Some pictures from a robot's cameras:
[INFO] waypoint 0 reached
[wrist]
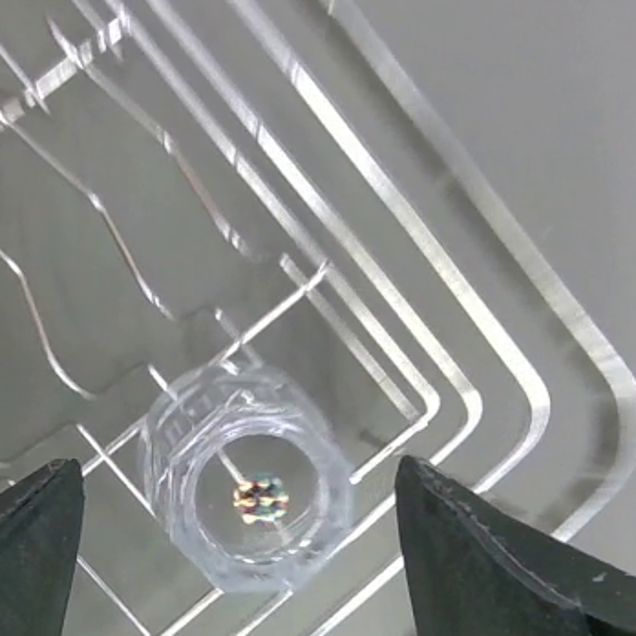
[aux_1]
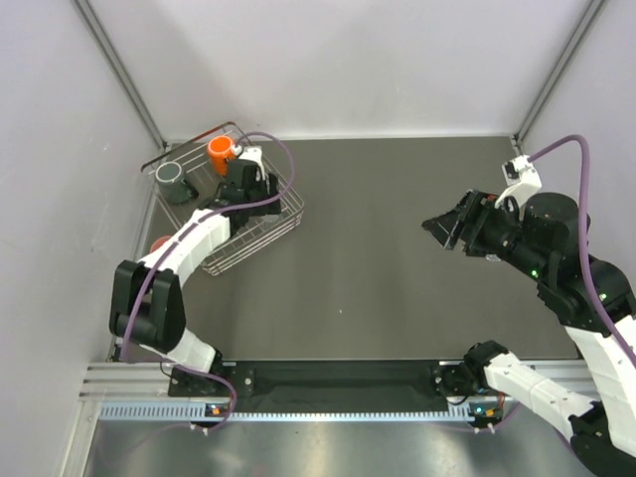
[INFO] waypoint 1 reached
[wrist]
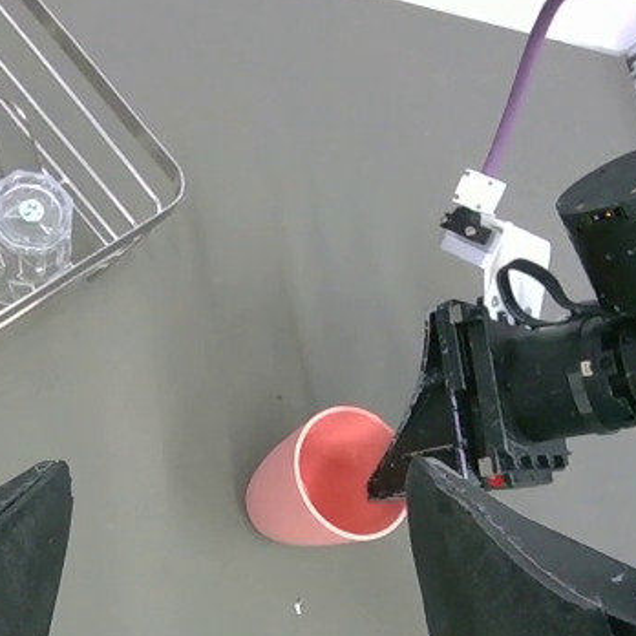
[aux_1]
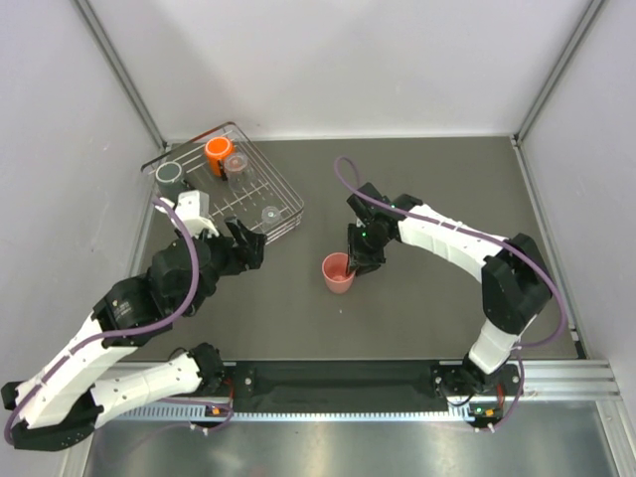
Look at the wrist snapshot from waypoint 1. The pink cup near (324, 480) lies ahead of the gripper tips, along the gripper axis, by 17.0cm.
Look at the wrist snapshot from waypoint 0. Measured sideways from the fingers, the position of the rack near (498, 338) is 10.2cm to the right.
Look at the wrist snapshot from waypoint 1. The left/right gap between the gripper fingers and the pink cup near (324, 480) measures 5.7cm to the right.
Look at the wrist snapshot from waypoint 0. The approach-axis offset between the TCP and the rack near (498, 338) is 11.2cm.
